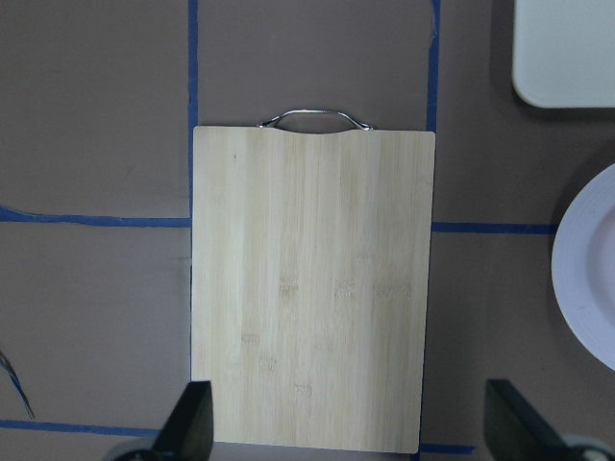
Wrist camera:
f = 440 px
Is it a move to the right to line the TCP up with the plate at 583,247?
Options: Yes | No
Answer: Yes
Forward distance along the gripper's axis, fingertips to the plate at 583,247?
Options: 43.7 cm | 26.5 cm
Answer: 26.5 cm
